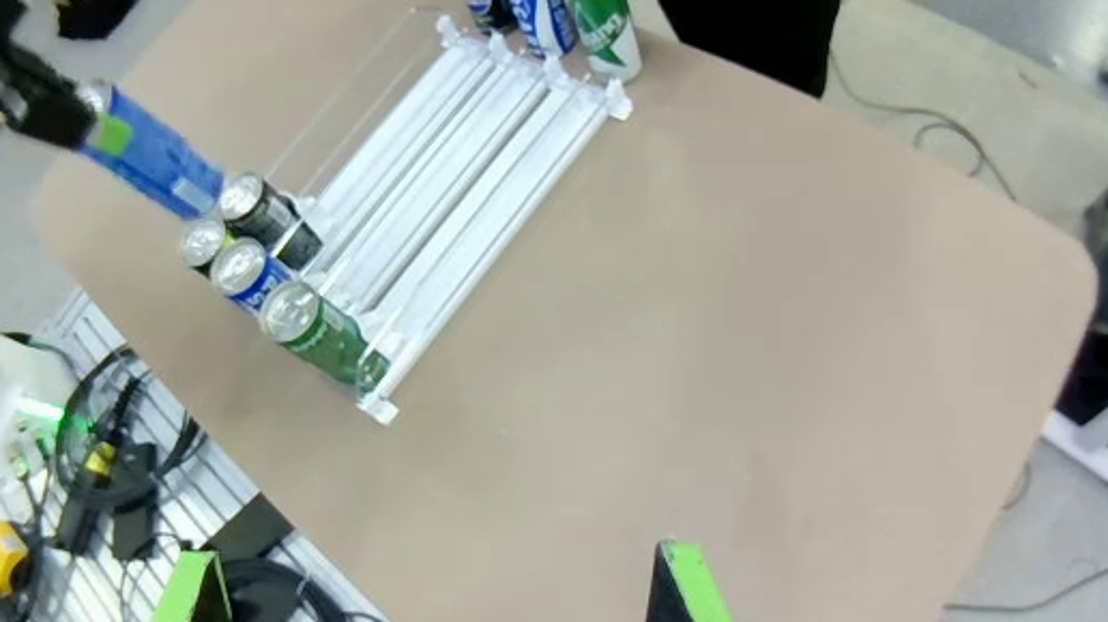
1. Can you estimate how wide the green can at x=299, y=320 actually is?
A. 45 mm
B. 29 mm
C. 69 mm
A
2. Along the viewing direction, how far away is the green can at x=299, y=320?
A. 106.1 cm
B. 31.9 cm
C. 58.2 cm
C
